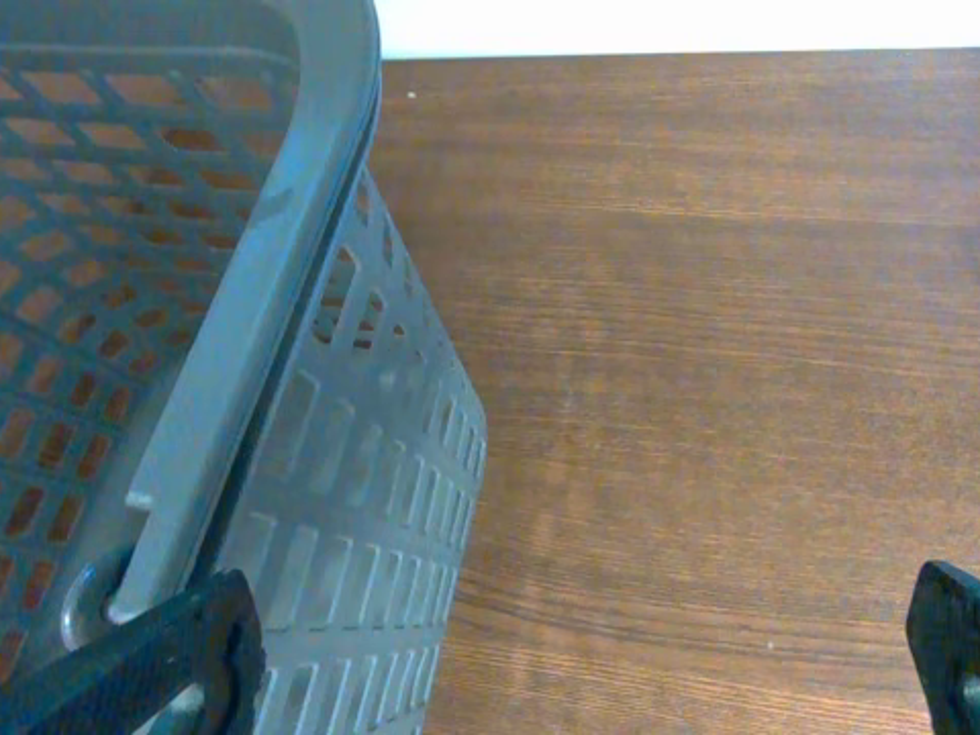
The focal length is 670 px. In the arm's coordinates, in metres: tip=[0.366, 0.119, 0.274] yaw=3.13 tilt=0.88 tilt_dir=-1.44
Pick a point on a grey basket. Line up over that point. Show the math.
Grey basket: at (207, 409)
Spot straight below the gripper: (674, 642)
Gap right in the picture ≈ -0.068 m
Gap up in the picture ≈ 0.033 m
Picture right, in the arm's axes = (cos(yaw), sin(yaw)) = (cos(3.13), sin(3.13)) = (-1.000, 0.012)
Picture up, in the arm's axes = (-sin(yaw), cos(yaw)) = (-0.012, -1.000)
Move = gap right * picture right + gap up * picture up = -0.068 * (-1.000, 0.012) + 0.033 * (-0.012, -1.000) = (0.068, -0.034) m
Goal = tip + move = (0.366, 0.119) + (0.068, -0.034) = (0.434, 0.085) m
Distance to move = sqrt(0.068^2 + (-0.034)^2) = 0.076 m
Already lined up (within 0.02 m)? 0.076 >= 0.02, so no
